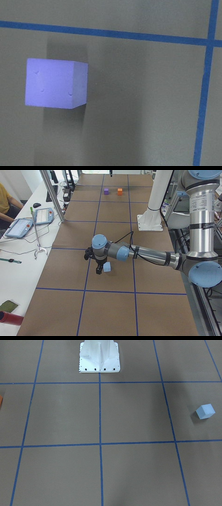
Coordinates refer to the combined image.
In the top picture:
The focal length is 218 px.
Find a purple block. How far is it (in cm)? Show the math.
Location: (56, 83)
Endpoints: (25, 82), (86, 85)
Apparent size = √((86 - 25)² + (85 - 82)²) = 61 px
Real size ≈ 8.2 cm
Depth = focal length · real size / apparent size = 218 · 8.2 / 61 = 29.3 cm
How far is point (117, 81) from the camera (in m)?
0.324
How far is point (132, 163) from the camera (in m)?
0.327
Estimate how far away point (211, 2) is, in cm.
30.5
